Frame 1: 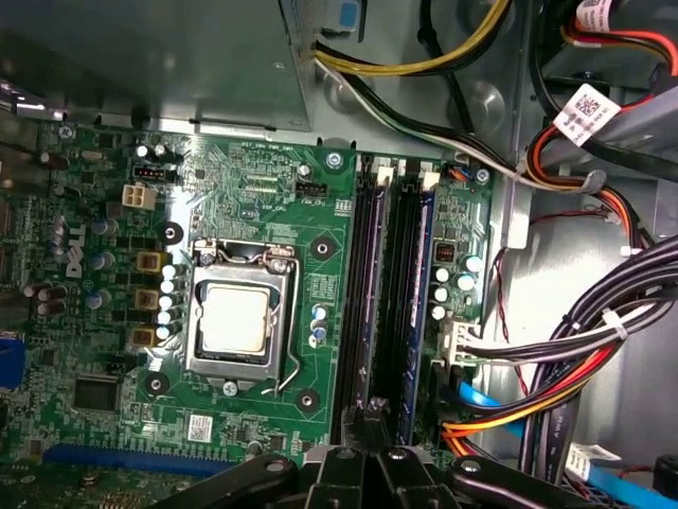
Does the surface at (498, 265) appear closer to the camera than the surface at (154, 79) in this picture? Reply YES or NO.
NO.

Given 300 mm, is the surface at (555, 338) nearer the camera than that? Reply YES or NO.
YES.

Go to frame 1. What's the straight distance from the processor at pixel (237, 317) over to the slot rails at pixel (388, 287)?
74 mm.

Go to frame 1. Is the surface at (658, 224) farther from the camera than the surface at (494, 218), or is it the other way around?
The surface at (494, 218).

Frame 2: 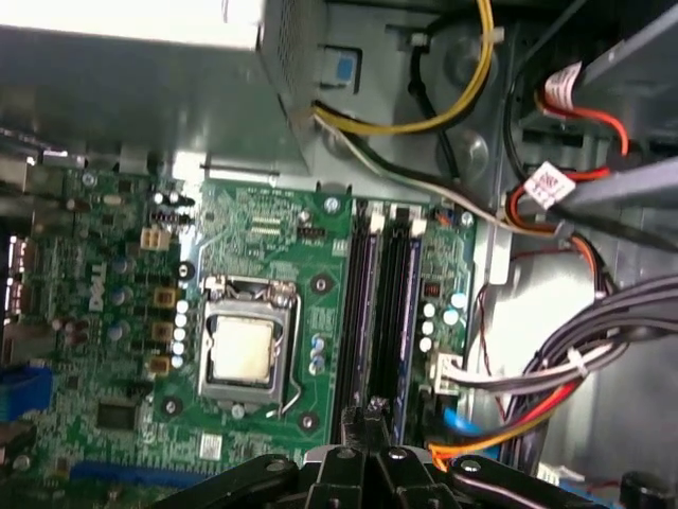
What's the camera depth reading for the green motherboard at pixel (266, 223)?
228 mm.

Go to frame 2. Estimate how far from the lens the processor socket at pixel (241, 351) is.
223 mm.

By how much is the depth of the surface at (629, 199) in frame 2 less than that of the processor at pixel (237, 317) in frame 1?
69 mm.

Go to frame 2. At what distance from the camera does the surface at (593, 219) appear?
162 mm.

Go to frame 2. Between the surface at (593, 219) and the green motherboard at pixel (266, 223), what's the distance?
153 mm.

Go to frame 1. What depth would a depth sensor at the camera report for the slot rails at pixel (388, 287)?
200 mm.

